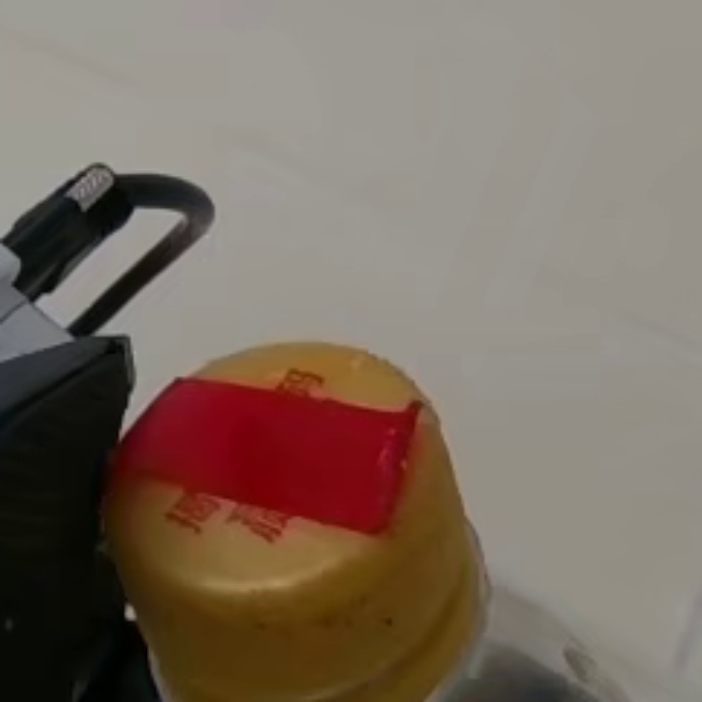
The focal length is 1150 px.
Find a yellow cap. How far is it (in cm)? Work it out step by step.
Position in the image: (303, 636)
Opposite edges: (135, 603), (457, 495)
Span in the image = √((457 − 135)² + (603 − 495)²) = 340 px
Real span ≈ 2.7 cm
Distance = focal length × real span ÷ span in the image = 1150 × 2.7 ÷ 340 = 9.1 cm
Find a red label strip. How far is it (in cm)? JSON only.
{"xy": [282, 451], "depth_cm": 9.3}
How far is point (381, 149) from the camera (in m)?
0.49
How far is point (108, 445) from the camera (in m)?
0.09
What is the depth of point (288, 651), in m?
0.09
